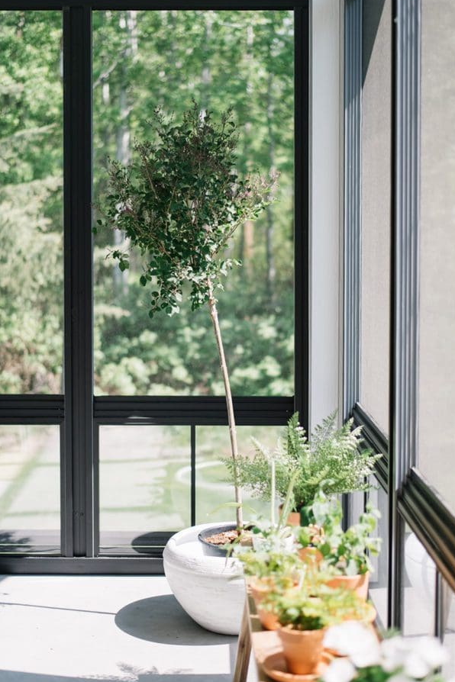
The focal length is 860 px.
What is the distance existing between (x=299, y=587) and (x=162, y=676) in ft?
3.37

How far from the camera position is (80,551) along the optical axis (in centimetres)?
421

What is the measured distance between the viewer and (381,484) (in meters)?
3.12

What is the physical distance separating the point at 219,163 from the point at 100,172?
879 mm

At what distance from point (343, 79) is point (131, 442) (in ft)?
6.48

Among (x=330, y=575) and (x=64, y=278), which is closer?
(x=330, y=575)

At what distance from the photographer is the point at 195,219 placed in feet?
11.5

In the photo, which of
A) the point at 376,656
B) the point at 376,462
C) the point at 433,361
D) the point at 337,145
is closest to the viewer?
the point at 376,656

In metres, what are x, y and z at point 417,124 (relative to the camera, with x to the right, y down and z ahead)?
(0.57, -0.65, 2.60)

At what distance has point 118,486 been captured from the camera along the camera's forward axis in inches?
166

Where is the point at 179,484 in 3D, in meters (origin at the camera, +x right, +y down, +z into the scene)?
(-0.24, 0.70, 4.20)

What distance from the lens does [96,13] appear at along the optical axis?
13.4ft

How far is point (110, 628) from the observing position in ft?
11.7

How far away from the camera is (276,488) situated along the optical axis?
3101mm

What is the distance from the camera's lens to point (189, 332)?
165 inches

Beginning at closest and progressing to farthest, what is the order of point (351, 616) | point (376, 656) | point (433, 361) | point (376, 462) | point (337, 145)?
point (376, 656), point (351, 616), point (433, 361), point (376, 462), point (337, 145)

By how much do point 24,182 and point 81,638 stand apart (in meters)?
2.11

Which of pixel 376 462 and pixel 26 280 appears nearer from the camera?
pixel 376 462

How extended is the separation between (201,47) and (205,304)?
1.22 m

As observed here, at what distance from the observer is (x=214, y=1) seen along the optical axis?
4.05 metres

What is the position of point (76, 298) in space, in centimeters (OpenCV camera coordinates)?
(-73, -20, 415)

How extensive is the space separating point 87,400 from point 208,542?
1016 mm

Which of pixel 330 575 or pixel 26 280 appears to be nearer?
pixel 330 575
